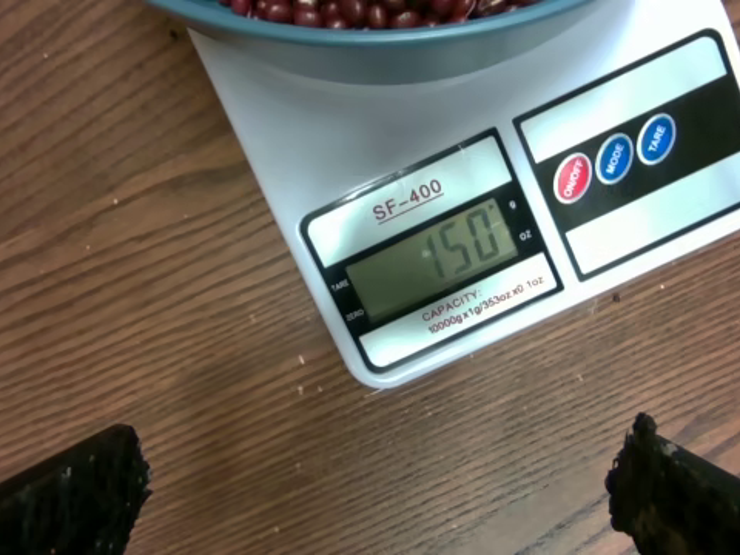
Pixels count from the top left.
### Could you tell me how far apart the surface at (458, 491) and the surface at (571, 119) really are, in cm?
13.1 cm

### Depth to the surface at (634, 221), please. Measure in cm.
15.6 cm

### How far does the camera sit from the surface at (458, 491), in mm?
176 mm

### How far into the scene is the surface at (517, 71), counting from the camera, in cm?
15.2 cm

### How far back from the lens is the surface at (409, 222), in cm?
15.7 cm

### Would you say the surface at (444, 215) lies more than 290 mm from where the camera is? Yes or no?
No

